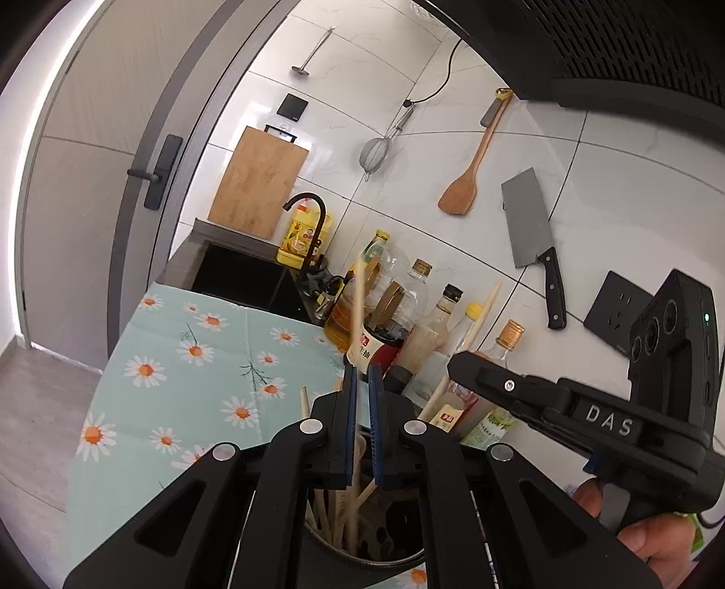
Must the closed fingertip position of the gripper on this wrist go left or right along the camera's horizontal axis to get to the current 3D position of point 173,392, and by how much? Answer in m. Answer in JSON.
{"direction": "left", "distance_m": 0.242}

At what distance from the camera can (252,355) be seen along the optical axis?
44.2cm

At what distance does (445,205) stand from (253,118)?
72.1 centimetres

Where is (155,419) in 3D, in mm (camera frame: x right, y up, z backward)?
(-238, -132, -233)

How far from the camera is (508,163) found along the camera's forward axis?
1.514 feet

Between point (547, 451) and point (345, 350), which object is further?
point (345, 350)

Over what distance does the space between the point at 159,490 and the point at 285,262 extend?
2.902 feet

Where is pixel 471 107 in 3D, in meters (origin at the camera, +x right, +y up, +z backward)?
(0.291, 0.529, -0.579)

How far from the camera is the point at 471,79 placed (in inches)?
23.75

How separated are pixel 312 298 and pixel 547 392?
0.763m

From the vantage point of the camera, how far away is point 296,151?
2.829 feet

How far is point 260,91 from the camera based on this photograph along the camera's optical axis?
0.712 m

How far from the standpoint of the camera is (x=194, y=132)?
69.9cm

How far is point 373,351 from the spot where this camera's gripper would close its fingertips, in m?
0.395

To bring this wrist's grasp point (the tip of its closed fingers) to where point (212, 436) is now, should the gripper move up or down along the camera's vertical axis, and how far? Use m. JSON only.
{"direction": "down", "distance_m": 0.120}

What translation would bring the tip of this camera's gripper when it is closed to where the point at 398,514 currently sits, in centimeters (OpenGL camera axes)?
(2.5, -11.8, -2.9)

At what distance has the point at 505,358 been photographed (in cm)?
36.1

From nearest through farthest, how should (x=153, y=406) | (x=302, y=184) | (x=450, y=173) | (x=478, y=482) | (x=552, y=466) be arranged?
(x=478, y=482) < (x=153, y=406) < (x=552, y=466) < (x=450, y=173) < (x=302, y=184)

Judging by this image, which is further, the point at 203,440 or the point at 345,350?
the point at 345,350

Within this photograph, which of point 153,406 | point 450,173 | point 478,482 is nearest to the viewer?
point 478,482

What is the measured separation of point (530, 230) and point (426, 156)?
1.434ft

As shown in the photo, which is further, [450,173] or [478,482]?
[450,173]

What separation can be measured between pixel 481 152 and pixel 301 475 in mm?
658

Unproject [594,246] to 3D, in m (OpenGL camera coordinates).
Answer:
(0.337, 0.083, -0.301)

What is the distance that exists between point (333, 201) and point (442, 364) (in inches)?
31.71

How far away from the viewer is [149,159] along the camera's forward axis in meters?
0.672

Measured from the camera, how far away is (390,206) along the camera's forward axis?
2.591ft
